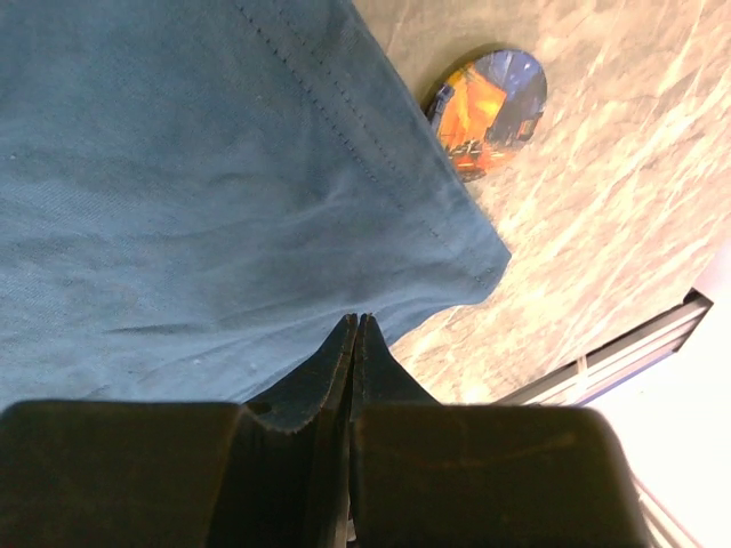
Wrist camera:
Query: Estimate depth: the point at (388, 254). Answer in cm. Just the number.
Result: 15.1
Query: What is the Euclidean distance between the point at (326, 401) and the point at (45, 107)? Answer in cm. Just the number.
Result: 7.7
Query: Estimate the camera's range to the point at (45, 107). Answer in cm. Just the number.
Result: 8.5
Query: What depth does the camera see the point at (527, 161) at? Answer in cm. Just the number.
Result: 16.4
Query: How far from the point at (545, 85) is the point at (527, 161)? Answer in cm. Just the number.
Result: 3.4
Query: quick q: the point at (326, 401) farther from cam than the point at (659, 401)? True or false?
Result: False.
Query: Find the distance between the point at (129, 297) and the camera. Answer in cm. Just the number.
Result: 12.0
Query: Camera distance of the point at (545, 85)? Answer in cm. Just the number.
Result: 13.4
